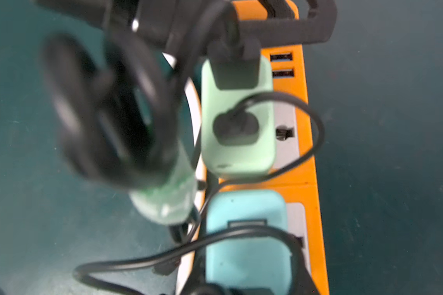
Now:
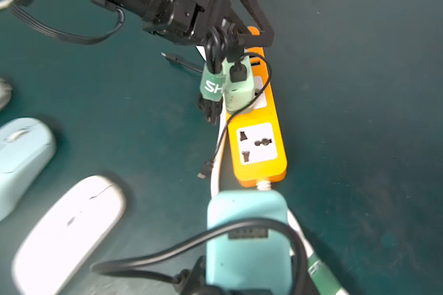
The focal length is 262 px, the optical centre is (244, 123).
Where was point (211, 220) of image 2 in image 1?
moved
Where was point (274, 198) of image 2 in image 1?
moved
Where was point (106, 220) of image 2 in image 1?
out of view
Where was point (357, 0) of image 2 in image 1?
out of view
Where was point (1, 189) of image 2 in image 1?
out of view
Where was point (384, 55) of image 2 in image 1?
out of view
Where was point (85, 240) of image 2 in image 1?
out of view
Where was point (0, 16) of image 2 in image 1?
out of view
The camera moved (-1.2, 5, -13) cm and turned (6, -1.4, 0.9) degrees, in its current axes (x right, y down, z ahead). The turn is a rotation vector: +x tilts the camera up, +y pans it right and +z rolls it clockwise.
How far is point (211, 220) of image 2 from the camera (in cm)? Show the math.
Same point in image 1: it moved, so can't triangulate
Estimated depth ≈ 8.3 cm
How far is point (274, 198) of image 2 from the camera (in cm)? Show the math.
Same point in image 1: it moved, so can't triangulate
Estimated depth ≈ 8.6 cm
